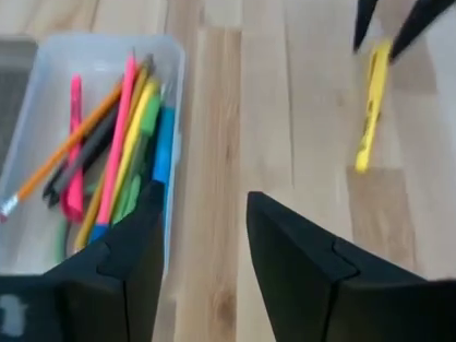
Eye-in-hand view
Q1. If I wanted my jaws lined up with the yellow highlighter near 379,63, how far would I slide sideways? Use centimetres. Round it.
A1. 18 cm right.

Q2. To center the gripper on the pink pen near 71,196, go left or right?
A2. Left.

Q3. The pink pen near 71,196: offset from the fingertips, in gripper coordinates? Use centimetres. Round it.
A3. 9 cm left, 7 cm down, 15 cm forward.

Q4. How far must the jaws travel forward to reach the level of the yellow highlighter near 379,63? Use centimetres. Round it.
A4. About 24 cm.

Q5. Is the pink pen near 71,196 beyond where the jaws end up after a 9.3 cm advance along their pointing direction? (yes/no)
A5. Yes.

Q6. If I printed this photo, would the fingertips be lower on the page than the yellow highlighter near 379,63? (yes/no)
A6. Yes.

